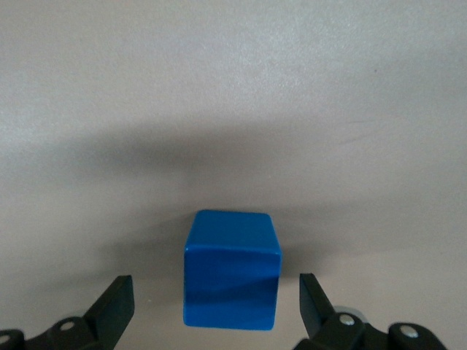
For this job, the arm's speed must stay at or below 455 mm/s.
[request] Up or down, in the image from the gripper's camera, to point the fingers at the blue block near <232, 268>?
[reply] It's up.
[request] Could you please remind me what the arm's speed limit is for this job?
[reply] The arm's speed limit for this job is 455 mm/s.
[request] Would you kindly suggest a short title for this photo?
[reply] Block Between Gripper Fingers
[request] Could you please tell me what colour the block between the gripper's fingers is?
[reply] The block is blue.
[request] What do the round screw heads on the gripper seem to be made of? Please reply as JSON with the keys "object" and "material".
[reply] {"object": "screw heads", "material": "metal"}
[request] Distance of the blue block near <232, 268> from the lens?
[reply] Looks like 14.2 cm.
